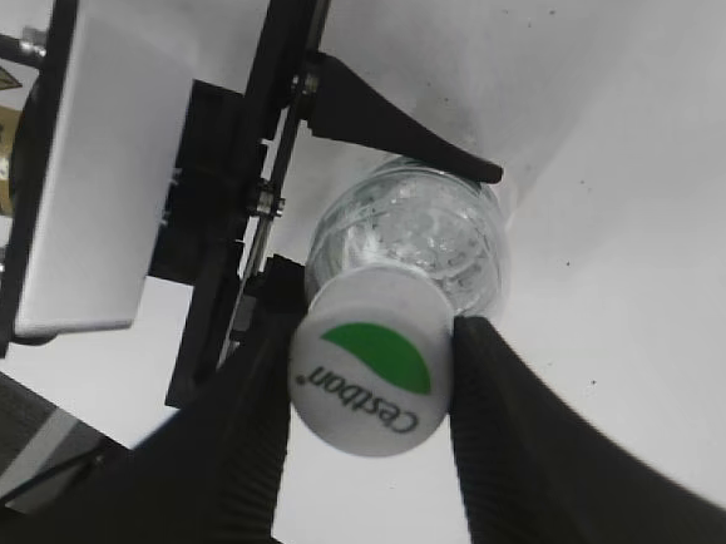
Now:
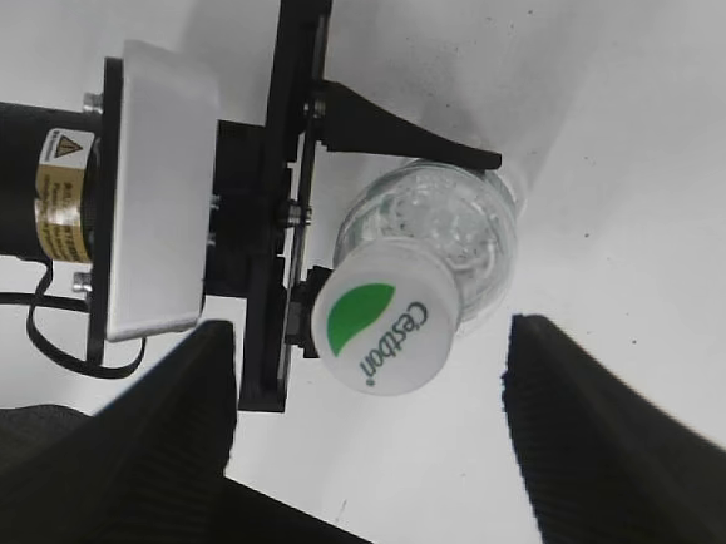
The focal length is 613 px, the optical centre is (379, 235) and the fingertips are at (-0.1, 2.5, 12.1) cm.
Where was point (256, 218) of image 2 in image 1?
[220, 202]
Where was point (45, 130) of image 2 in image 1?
out of view
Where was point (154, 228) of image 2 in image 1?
[93, 207]
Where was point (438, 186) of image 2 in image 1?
[432, 201]
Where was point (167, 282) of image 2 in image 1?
[101, 275]
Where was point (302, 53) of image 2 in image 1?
[299, 16]
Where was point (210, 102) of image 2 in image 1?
[183, 62]
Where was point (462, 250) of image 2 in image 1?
[449, 274]
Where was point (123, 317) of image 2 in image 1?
[38, 311]
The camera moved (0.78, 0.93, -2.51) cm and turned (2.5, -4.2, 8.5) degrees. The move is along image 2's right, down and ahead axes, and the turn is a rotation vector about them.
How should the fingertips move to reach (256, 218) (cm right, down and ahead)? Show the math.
Same point in image 1: (220, 202)
Lens distortion: small
Corrected for the turn = (220, 202) rotated by (-2.5, 4.2, -8.5) degrees = (266, 249)
Disparity in y = 249 − 218 = 31 px
Pixels from centre = 249 − 235 = 14 px
Depth = (focal length × move down − pixels from centre × move ahead) ÷ disparity = (613 × 0.93 − 14 × (-2.51)) ÷ 31 = (570.09 − (-35.14)) ÷ 31 = 605.23 ÷ 31 = 19.5 cm
Right of the camera = (x − centre x) × depth ÷ focal length = (256 − 379) × 19.5 ÷ 613 = -3.9 cm
Down from the camera = (y − centre y) × depth ÷ focal length = (218 − 235) × 19.5 ÷ 613 = -0.5 cm
Offset = (right, down, depth) − fingertips = (-3.9, -0.5, 19.5) − (-0.1, 2.5, 12.1) = (-3.8, -3.0, 7.4) cm
Between the fingers? no
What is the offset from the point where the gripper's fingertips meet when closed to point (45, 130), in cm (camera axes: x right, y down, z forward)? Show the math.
Same point in image 1: out of view, so can't triangulate
Depth ≈ 21.5 cm
Right of the camera = (x − centre x) × depth ÷ focal length = (45 − 379) × 21.5 ÷ 613 = -11.7 cm
Down from the camera = (y − centre y) × depth ÷ focal length = (130 − 235) × 21.5 ÷ 613 = -3.7 cm
Offset = (right, down, depth) − fingertips = (-11.7, -3.7, 21.5) − (-0.1, 2.5, 12.1) = (-11.6, -6.2, 9.4) cm
Between the fingers? no
